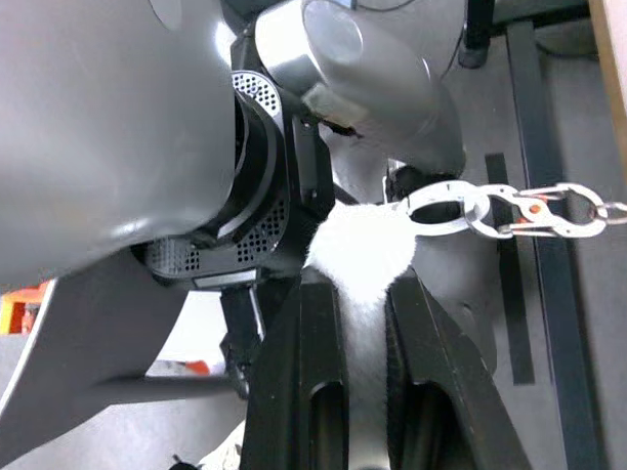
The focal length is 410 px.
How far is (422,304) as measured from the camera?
0.247ft

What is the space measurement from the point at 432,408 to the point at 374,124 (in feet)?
1.033

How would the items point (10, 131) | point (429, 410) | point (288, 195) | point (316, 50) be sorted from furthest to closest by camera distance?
point (316, 50)
point (288, 195)
point (10, 131)
point (429, 410)

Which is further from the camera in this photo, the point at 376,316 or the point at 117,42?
the point at 117,42

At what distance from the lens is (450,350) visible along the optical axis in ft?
0.223

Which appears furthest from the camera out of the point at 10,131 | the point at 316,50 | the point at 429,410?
the point at 316,50

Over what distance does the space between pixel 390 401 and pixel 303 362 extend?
19mm

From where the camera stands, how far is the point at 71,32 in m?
0.105

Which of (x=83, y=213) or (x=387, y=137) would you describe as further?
(x=387, y=137)

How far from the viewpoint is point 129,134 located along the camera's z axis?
0.123 m

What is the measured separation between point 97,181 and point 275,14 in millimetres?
228

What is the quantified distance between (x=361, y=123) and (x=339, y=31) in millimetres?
76

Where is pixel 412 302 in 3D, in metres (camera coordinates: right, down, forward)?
(0.018, 0.013, 0.075)

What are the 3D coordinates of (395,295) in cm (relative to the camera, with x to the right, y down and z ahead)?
(1.6, 1.1, 7.6)

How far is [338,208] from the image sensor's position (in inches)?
3.76

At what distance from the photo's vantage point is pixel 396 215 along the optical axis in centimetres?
9.1

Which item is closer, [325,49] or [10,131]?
[10,131]

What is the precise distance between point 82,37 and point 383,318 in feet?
0.350

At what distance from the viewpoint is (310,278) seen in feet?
0.267

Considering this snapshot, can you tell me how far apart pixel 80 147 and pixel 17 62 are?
2.4 cm

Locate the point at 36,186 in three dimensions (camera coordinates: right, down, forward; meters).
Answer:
(-0.074, -0.013, 0.107)

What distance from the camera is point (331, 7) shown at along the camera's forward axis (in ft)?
0.979

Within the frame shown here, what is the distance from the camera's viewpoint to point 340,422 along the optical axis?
0.207 feet
